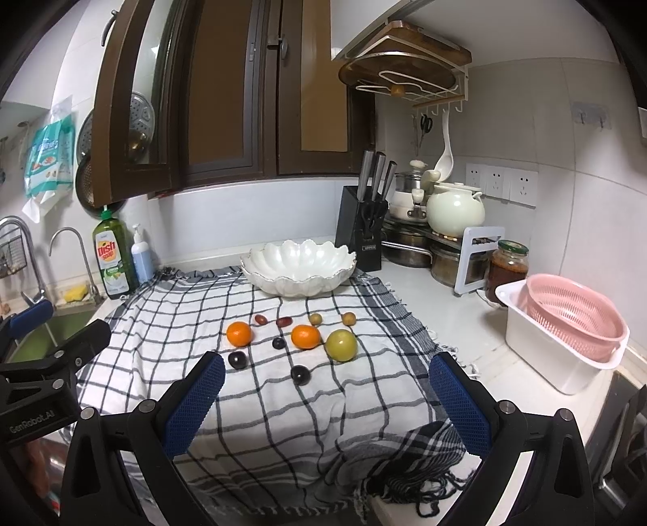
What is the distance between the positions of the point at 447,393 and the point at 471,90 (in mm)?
837

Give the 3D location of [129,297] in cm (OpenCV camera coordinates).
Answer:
(-55.1, 5.4, 53.2)

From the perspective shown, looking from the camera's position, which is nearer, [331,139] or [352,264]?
[352,264]

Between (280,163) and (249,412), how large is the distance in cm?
71.2

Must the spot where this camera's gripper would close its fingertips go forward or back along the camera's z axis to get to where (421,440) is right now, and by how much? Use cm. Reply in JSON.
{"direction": "forward", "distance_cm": 9.1}

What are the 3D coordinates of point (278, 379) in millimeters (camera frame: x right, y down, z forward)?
(-69, 142, 327)

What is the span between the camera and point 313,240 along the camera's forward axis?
0.807 metres

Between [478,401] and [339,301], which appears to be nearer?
[478,401]

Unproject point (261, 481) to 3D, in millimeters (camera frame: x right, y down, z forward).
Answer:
(-91, 281, 251)

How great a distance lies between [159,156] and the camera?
509mm

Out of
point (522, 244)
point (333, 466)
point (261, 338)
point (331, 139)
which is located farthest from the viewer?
point (331, 139)

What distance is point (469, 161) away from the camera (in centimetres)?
60.9

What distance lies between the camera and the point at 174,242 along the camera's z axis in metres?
0.650

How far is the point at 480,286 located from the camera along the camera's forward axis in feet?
1.846

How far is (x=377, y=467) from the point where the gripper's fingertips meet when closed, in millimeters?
172

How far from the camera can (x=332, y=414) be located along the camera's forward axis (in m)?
0.272

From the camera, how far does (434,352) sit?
371 mm

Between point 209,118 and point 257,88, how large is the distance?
194mm

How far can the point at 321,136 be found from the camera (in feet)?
2.488

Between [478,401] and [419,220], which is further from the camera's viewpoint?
[419,220]

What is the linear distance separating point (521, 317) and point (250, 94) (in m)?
0.980

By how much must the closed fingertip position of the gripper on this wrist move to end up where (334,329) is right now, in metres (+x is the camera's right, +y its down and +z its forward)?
(0.012, 0.055, 0.315)

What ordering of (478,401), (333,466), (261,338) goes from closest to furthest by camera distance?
(478,401) → (333,466) → (261,338)

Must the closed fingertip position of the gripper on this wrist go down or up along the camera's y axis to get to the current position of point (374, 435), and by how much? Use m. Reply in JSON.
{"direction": "down", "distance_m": 0.139}

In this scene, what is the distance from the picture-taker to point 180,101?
1.923 ft

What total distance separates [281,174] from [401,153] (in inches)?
16.72

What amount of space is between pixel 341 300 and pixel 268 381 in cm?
27.0
